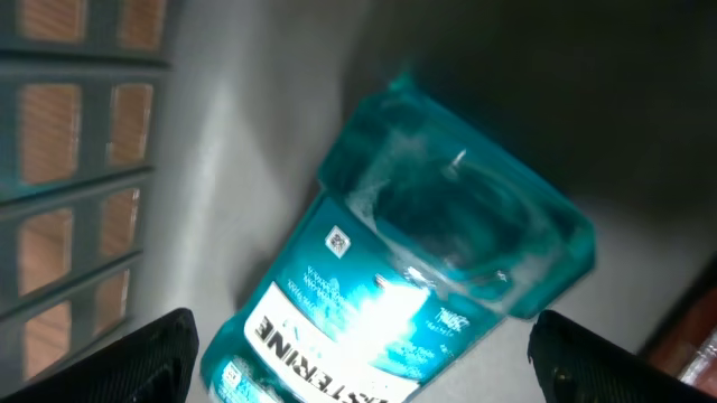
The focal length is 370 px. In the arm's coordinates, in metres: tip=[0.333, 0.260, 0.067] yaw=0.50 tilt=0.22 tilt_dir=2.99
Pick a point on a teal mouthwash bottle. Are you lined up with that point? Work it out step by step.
Teal mouthwash bottle: at (426, 302)
Going straight down, the gripper lands at: (366, 299)
Error right in the picture: about 0.017 m
Error up in the picture: about 0.001 m
Picture right, in the arm's axes = (cos(yaw), sin(yaw)) = (cos(0.50), sin(0.50)) = (0.878, 0.479)
Picture up, in the arm's axes = (-sin(yaw), cos(yaw)) = (-0.479, 0.878)
Move = error right * picture right + error up * picture up = 0.017 * (0.878, 0.479) + 0.001 * (-0.479, 0.878) = (0.014, 0.009) m
New position = tip + move = (0.333, 0.260) + (0.014, 0.009) = (0.347, 0.269) m
Length of the move = sqrt(0.014^2 + 0.009^2) = 0.017 m
Lined up (within 0.02 m)? 0.017 < 0.02, so yes
